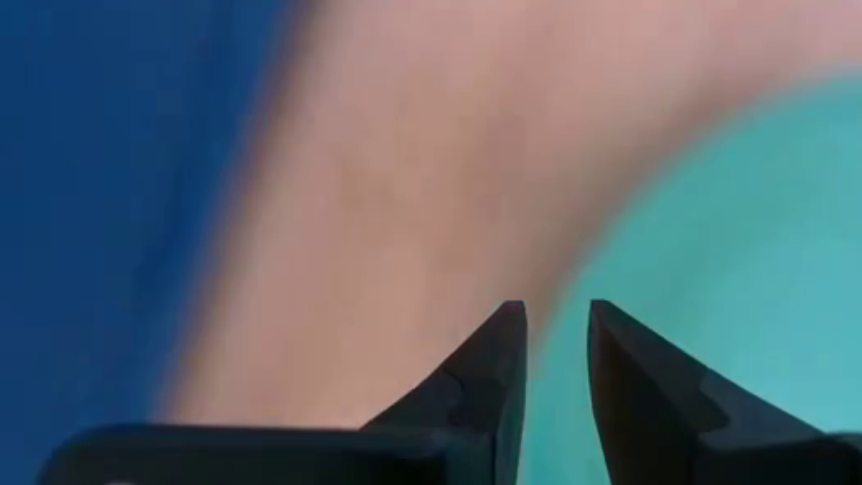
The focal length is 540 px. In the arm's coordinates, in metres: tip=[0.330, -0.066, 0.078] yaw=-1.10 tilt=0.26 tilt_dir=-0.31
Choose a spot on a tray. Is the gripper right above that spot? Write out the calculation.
Tray: at (106, 145)
Where the gripper would land: (489, 248)
Offset right in the picture ≈ -0.121 m
Offset up in the picture ≈ 0.037 m
Picture right, in the arm's axes = (cos(yaw), sin(yaw)) = (cos(-1.10), sin(-1.10)) = (0.454, -0.891)
Picture up, in the arm's axes = (-sin(yaw), cos(yaw)) = (0.891, 0.454)
Move = offset right × picture right + offset up × picture up = -0.121 × (0.454, -0.891) + 0.037 × (0.891, 0.454) = (-0.022, 0.125) m
Target = tip + move = (0.330, -0.066) + (-0.022, 0.125) = (0.308, 0.059) m
Length of the move = √((-0.022)² + 0.125²) = 0.127 m
Lined up (within 0.02 m)? 0.127 ≥ 0.02, so no
